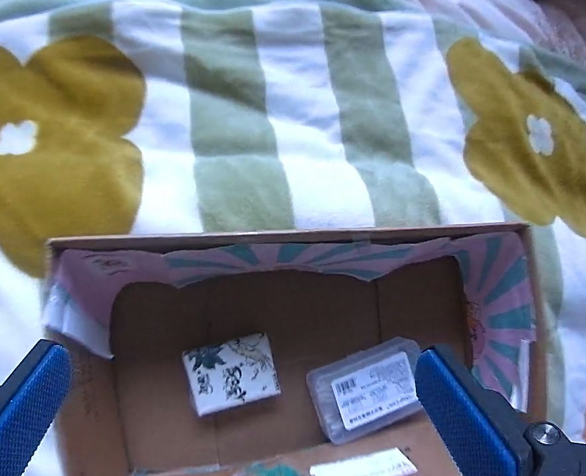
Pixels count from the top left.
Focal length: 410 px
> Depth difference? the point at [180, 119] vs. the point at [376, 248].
Approx. 80 mm.
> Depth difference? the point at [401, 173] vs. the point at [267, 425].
Approx. 74 mm.
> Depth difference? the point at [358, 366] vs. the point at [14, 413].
Approx. 224 mm.
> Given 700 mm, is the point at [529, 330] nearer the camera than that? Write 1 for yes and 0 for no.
1
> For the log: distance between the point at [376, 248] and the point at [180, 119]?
Approx. 205 mm.
